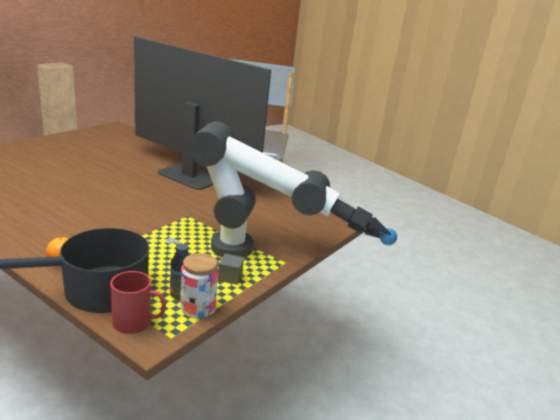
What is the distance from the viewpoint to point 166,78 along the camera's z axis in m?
1.852

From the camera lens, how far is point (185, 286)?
116.0cm

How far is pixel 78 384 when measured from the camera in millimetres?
1777

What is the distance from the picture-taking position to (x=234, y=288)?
1.316 metres

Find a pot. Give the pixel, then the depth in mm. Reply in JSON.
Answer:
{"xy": [93, 256], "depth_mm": 1305}

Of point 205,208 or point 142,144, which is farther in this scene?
point 142,144

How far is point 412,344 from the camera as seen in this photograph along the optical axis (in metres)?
2.169

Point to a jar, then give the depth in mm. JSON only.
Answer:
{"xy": [199, 285], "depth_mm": 1145}

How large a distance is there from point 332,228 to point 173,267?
2.071ft

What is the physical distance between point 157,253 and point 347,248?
1.593 m

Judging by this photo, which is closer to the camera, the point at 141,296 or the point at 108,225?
the point at 141,296

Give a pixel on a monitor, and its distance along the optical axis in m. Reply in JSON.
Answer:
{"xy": [196, 101], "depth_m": 1.807}

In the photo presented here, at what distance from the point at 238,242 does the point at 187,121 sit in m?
0.595

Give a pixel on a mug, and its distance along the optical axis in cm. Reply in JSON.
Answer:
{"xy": [133, 304], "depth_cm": 108.9}

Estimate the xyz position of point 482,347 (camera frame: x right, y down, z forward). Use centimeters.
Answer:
(86.8, 59.0, 219.9)

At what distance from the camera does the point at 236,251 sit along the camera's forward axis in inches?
56.11

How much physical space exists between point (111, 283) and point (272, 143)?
6.229 feet

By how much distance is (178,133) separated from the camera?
190.7 cm

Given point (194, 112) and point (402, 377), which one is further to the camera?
point (402, 377)

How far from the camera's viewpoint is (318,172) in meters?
1.422

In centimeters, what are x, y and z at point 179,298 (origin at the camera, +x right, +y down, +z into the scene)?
(-24.3, 21.6, 124.6)
